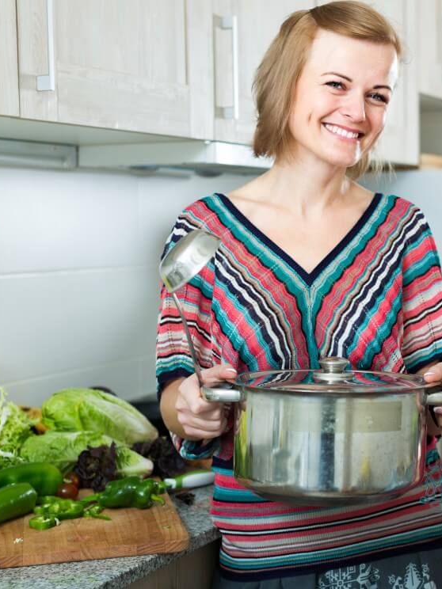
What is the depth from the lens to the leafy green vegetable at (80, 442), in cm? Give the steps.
Edges: (21, 446), (153, 463)
Physical size across the view ≈ 20.4 cm
Apparent size = √((153 − 21)² + (463 − 446)²) = 133 px
Focal length ≈ 920 px
Distance from the camera = focal length × physical size / apparent size = 920 × 20.4 / 133 = 141.1 cm
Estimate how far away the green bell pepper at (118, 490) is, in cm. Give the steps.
Edges: (81, 500), (160, 500)
Physical size across the view ≈ 10.9 cm
Apparent size = 160 − 81 = 79 px
Distance from the camera = focal length × physical size / apparent size = 920 × 10.9 / 79 = 126.9 cm
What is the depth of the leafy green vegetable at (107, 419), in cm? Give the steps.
Edges: (41, 410), (157, 430)
Physical size across the view ≈ 19.7 cm
Apparent size = √((157 − 41)² + (430 − 410)²) = 118 px
Distance from the camera = focal length × physical size / apparent size = 920 × 19.7 / 118 = 153.6 cm
